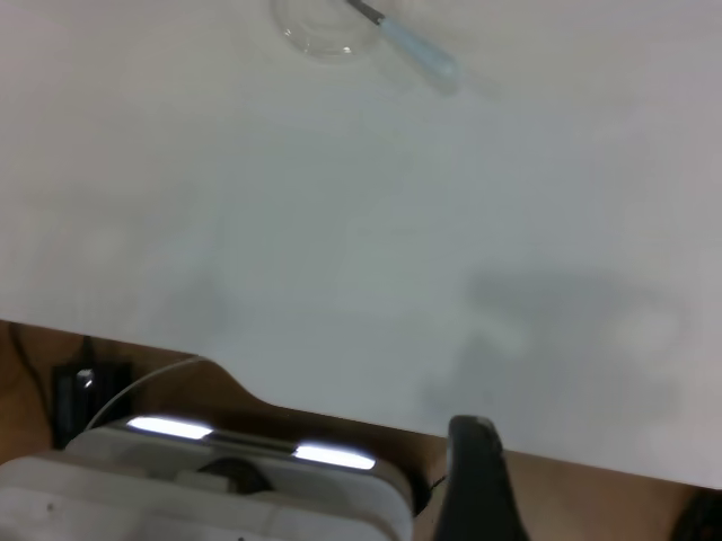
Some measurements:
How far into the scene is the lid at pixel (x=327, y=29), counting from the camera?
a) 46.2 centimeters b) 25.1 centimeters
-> a
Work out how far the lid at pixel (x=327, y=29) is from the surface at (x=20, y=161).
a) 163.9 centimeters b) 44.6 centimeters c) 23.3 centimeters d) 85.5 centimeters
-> c
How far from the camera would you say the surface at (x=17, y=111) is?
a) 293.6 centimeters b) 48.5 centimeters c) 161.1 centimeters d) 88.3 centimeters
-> b
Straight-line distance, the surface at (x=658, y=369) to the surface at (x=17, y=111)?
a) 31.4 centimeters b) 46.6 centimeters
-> b
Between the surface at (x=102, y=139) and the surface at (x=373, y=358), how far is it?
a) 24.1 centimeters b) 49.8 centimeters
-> a
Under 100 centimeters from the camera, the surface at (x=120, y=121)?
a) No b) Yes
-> b
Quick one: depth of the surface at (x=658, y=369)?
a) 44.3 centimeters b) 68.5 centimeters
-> a
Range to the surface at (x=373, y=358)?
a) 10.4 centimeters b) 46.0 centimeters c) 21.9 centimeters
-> b
